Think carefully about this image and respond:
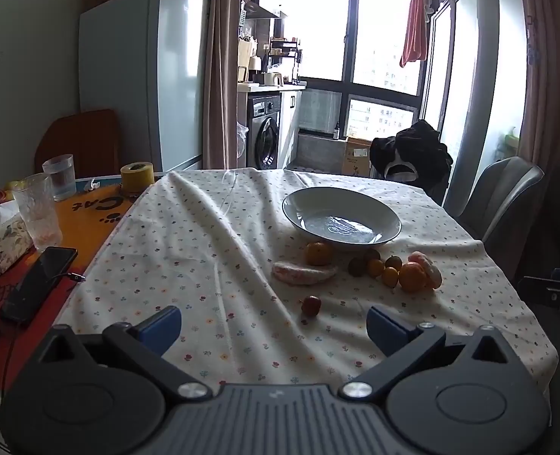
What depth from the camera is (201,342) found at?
26.6 centimetres

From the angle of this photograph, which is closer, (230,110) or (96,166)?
(96,166)

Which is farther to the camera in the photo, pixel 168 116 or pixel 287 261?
pixel 168 116

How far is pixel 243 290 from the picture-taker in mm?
342

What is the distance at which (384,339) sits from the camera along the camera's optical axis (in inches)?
4.39

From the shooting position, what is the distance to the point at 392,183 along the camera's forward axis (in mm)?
740

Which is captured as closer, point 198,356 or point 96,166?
point 198,356

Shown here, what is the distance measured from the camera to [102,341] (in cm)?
7.6

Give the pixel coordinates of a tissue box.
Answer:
(4, 240)

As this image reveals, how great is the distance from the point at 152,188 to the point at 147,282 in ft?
0.923

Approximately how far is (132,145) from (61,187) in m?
0.585

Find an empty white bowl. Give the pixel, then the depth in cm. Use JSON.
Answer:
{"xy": [388, 225], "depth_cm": 46.7}

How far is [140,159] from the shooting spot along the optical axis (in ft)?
3.492

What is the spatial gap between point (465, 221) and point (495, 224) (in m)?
0.387

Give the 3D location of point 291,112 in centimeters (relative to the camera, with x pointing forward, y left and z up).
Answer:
(255.3, -11.0, 111.3)

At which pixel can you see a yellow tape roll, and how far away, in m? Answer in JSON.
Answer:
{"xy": [137, 176], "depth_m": 0.567}

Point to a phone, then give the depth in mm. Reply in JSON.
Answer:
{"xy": [38, 282], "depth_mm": 289}

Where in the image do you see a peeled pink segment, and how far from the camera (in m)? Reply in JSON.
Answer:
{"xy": [303, 273], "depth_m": 0.348}

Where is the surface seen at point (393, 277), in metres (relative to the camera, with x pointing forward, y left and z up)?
(0.359, -0.155, -0.066)

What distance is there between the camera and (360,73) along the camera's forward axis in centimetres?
252.0

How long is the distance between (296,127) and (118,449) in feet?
9.956

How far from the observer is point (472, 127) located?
1.138 metres

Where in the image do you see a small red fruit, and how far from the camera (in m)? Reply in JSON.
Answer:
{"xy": [311, 305], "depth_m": 0.305}
